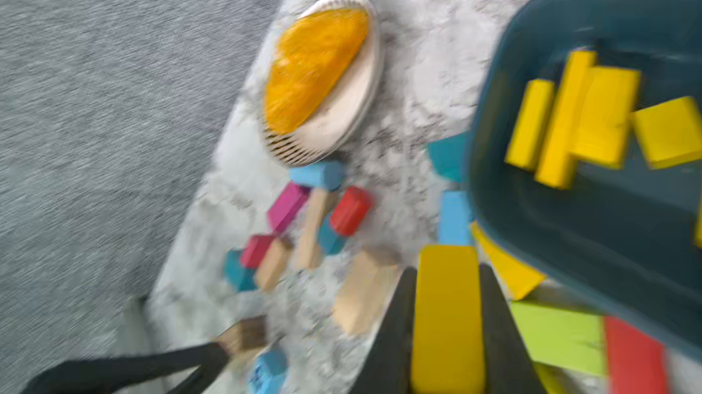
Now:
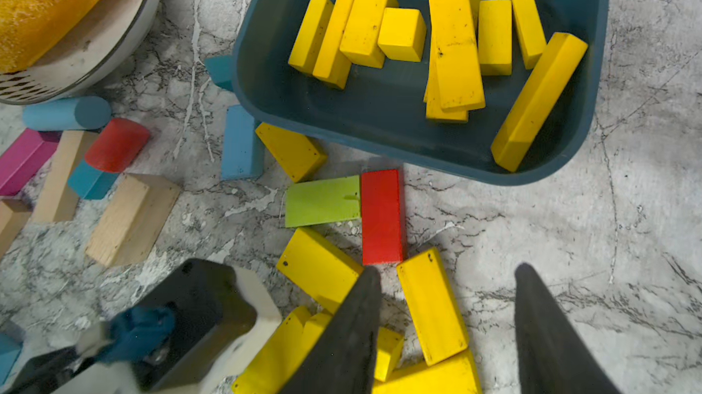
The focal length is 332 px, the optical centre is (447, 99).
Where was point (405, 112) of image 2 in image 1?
[657, 233]
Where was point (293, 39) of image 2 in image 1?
[509, 133]
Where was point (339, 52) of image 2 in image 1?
[569, 153]
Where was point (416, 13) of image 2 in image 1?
[682, 113]
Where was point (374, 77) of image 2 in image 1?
[610, 181]
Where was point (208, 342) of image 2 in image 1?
out of view
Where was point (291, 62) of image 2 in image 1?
[509, 159]
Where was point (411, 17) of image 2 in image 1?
[675, 119]
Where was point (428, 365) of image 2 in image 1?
out of view
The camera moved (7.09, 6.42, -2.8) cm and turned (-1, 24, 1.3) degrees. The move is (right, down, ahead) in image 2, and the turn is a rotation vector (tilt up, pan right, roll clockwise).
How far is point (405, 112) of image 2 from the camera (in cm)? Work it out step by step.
In image 1: (657, 233)
Lens distortion: small, but non-square pixels can throw off triangulation
Depth by eye ≈ 27.0 cm
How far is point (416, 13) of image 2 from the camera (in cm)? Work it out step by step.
In image 1: (682, 113)
Lens distortion: small
Without the rotation = (682, 113) rotated by (1, -24, -1.3) degrees = (513, 102)
Disparity in x = 513 − 416 = 97 px
Pixels from centre = 513 − 447 = 66 px
Depth = (focal length × move right − pixels from centre × move ahead) ÷ disparity = (332 × 7.09 − 66 × (-2.8)) ÷ 97 = (2353.88 − (-184.8)) ÷ 97 = 2538.68 ÷ 97 = 26.2 cm
